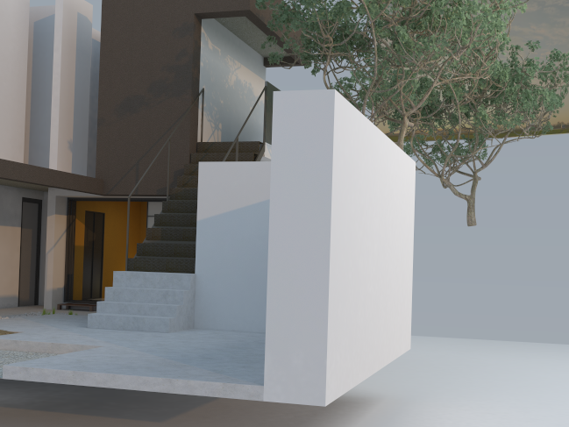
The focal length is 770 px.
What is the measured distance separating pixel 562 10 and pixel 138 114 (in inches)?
555

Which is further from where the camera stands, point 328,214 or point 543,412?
point 543,412

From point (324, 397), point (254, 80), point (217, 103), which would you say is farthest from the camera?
point (254, 80)

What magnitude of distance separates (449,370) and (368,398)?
3217mm

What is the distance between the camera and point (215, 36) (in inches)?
548

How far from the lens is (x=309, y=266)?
5.78m

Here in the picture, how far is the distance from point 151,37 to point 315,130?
820cm

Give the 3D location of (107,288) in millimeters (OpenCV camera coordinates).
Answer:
(-2374, 1003, 10420)

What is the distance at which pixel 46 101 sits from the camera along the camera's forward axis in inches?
597

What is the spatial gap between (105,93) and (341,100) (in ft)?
27.4

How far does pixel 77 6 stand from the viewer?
14673mm

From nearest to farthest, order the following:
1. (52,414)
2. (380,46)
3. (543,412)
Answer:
(52,414) → (543,412) → (380,46)

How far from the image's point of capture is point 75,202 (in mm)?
14566

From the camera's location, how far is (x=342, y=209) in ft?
20.0

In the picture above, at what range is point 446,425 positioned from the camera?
26.7 ft

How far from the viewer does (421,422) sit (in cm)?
828

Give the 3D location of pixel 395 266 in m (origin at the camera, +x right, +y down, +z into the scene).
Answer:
(1.23, 0.58, 8.50)

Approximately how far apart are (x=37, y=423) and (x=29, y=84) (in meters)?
9.19

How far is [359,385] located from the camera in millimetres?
10663

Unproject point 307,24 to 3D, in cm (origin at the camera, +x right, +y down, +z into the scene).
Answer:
(34, -278, 1156)

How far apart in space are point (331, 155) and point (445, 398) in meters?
5.19

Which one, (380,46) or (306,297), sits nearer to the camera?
(306,297)

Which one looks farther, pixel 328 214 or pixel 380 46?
pixel 380 46
